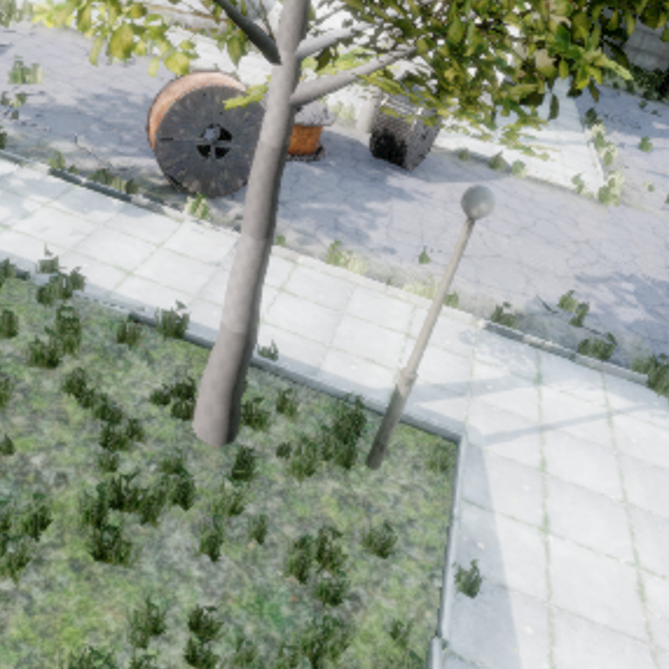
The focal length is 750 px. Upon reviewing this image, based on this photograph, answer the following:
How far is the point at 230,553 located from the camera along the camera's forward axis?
710 centimetres

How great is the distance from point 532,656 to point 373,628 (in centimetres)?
150

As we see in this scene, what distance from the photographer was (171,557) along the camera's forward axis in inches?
270

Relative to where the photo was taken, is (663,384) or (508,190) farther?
(508,190)

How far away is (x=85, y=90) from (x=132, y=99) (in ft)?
3.46

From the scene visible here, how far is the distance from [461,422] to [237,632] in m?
4.37

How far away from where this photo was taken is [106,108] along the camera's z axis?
1557 centimetres

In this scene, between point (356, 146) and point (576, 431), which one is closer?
point (576, 431)

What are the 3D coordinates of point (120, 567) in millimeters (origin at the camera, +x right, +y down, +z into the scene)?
(-1892, 2010, 6624)

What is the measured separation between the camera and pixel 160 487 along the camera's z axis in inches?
283

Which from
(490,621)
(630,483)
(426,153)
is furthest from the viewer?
(426,153)

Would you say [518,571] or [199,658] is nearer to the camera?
[199,658]

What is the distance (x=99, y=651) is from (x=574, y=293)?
35.3 feet

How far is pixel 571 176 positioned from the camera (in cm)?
2054

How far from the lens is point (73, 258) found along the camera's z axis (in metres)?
10.4

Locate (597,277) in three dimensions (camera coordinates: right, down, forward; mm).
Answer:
(5108, -1185, 15073)

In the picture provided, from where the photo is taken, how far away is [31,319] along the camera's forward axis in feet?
29.6

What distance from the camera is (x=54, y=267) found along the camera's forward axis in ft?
30.3

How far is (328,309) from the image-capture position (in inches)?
441

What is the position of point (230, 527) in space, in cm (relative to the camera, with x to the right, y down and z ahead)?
(-103, 183, 734)

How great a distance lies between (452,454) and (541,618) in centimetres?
216

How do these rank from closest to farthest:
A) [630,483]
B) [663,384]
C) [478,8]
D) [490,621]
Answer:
1. [478,8]
2. [490,621]
3. [630,483]
4. [663,384]

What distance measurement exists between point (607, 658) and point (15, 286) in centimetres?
785
